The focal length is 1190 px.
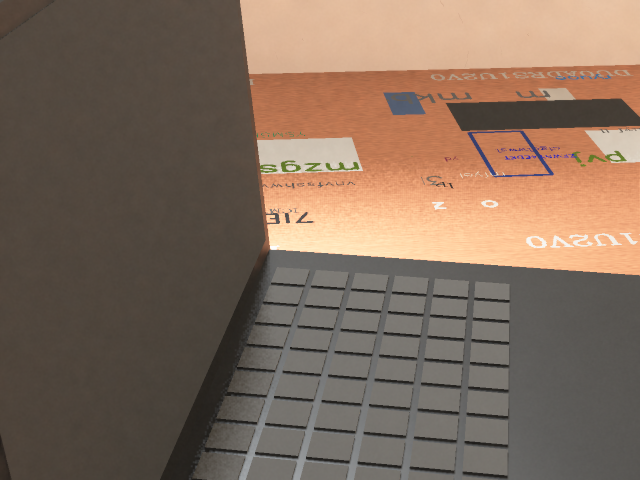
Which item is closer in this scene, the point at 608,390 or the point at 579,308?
the point at 608,390

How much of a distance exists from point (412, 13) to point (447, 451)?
50.6cm

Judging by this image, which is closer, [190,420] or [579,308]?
[190,420]

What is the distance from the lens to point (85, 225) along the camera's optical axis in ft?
1.14

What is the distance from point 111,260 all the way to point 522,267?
0.869 feet

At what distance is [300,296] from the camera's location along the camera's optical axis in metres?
0.55

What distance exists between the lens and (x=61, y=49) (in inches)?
13.03

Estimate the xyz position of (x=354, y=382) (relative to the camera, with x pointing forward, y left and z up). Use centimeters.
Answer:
(48.0, -1.4, -5.8)

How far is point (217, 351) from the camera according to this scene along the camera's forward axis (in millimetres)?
491

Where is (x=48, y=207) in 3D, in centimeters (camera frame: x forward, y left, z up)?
(32.0, 7.3, 0.9)

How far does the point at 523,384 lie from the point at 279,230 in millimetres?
201

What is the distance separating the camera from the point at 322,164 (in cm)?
72.6

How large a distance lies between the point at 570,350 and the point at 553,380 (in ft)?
0.09

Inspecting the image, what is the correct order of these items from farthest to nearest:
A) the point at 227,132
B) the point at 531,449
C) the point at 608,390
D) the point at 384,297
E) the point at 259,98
the point at 259,98 → the point at 384,297 → the point at 227,132 → the point at 608,390 → the point at 531,449

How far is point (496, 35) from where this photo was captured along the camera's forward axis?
0.89m

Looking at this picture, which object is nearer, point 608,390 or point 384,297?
point 608,390

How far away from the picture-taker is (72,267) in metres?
0.34

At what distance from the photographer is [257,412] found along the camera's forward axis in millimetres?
460

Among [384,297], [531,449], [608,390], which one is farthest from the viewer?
[384,297]

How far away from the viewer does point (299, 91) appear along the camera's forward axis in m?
0.85

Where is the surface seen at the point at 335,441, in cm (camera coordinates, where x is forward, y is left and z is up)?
(44.3, -0.6, -7.5)

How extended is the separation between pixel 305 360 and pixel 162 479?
100mm

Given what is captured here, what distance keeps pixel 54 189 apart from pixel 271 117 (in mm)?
485
